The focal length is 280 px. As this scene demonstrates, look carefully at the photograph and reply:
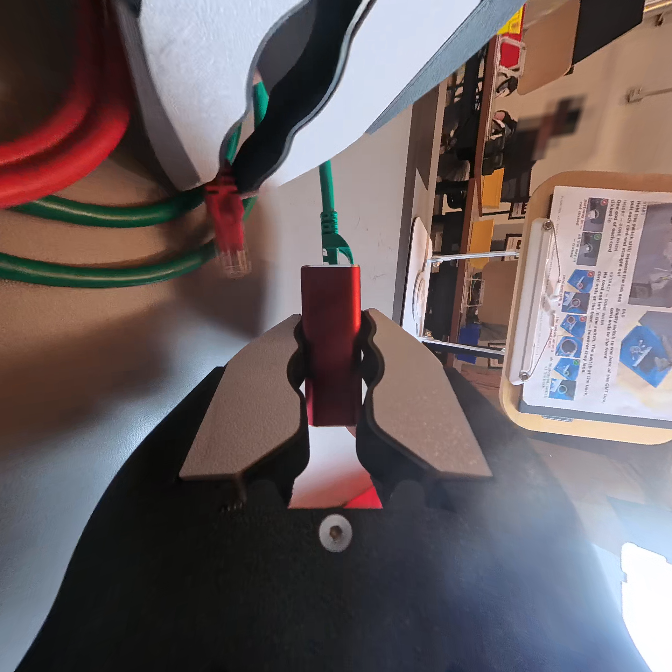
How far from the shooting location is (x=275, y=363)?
9.5 cm

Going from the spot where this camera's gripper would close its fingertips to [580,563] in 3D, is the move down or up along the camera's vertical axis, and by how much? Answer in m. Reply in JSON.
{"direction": "down", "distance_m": 0.048}

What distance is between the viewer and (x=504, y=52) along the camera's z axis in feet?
5.517

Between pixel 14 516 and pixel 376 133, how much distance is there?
32.0 centimetres

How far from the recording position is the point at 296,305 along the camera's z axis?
7.09 inches

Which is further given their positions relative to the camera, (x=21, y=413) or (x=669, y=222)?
(x=669, y=222)

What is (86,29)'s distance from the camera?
0.228 ft

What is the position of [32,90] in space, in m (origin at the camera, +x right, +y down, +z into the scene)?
(-0.076, -0.061, 0.070)

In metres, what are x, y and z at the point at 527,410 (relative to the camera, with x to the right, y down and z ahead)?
(0.257, 0.100, 0.379)

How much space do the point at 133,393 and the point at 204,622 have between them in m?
0.082

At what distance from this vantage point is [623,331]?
0.361 m

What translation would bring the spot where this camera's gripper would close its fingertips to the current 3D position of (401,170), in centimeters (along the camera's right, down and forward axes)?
(7.9, -18.7, 18.9)

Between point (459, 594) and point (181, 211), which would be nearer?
point (459, 594)

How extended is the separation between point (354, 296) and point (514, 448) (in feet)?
0.223

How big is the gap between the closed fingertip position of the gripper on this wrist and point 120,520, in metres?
0.108

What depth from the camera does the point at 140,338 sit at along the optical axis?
0.100 meters

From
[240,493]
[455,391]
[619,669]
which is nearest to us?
[619,669]

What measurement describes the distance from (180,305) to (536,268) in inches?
15.80

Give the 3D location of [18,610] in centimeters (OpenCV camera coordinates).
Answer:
(-8.9, 7.7, 7.9)

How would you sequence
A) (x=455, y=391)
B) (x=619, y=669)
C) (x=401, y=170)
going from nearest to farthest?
(x=619, y=669) < (x=455, y=391) < (x=401, y=170)

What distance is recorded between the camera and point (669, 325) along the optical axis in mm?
357

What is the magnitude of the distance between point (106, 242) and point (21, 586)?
0.101 m

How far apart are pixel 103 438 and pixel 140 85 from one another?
0.328 feet

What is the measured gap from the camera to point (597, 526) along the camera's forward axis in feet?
8.251

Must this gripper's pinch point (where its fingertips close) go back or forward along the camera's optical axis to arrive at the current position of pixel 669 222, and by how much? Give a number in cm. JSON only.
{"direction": "forward", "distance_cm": 20.2}

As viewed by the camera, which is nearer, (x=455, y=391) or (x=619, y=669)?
(x=619, y=669)

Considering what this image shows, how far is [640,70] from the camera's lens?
3.248 metres
